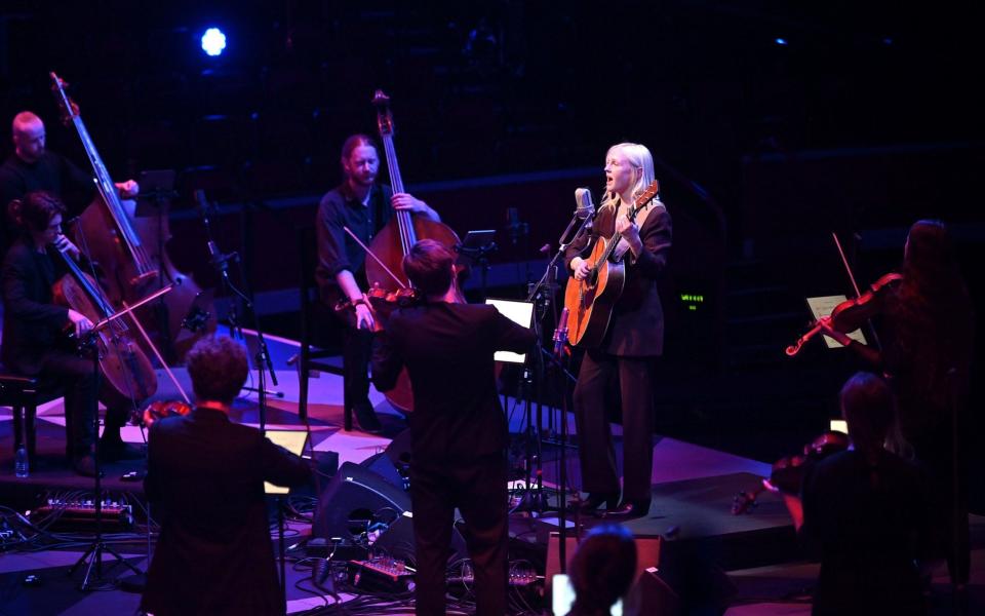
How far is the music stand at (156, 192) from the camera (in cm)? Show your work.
Opposite edges: (154, 169), (154, 215)
Real size: about 26.3 cm
Size in pixels = 215 - 169 = 46 px
Focal length: about 2530 px
Distance from the camera = focal length * real size / size in pixels = 2530 * 26.3 / 46 = 1446.5 cm
